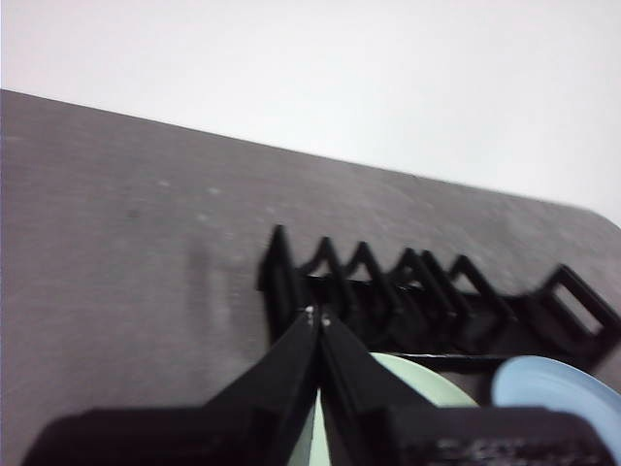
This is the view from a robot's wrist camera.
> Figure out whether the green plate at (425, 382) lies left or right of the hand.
right
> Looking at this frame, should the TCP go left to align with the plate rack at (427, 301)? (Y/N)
N
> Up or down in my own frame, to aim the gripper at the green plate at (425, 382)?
down
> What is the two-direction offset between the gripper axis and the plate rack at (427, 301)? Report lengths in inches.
right 5 inches, then down 7 inches
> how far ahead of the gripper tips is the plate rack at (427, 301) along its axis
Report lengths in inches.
about 13 inches
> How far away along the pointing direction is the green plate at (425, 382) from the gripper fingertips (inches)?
about 9 inches
